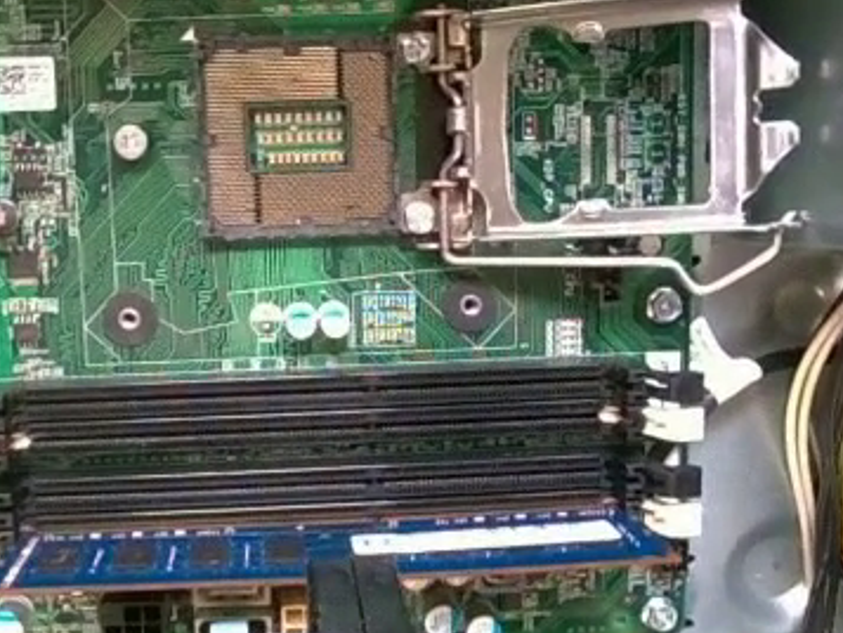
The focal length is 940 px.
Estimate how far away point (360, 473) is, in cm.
20.5
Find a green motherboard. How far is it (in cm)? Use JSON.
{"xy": [121, 183], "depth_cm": 20.2}
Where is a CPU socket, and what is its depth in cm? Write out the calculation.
Pixel: (296, 138)
Opposite edges: (298, 43), (298, 237)
Size in the image = 237 - 43 = 194 px
True size ~ 4.1 cm
Distance from the camera = focal length * true size / size in the image = 940 * 4.1 / 194 = 19.9 cm
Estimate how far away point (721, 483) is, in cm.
22.4
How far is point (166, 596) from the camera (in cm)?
20.1
